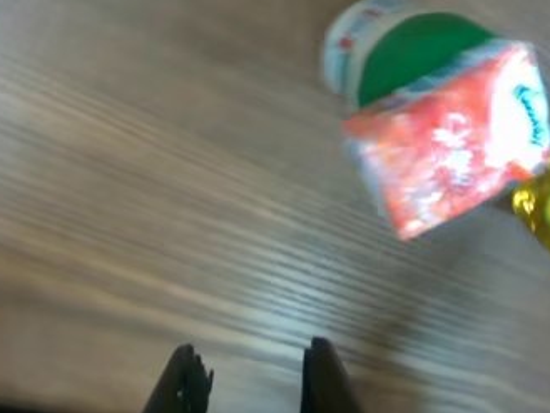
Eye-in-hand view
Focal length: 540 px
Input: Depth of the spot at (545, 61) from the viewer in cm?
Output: 32.1
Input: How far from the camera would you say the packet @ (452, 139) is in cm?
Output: 20.2
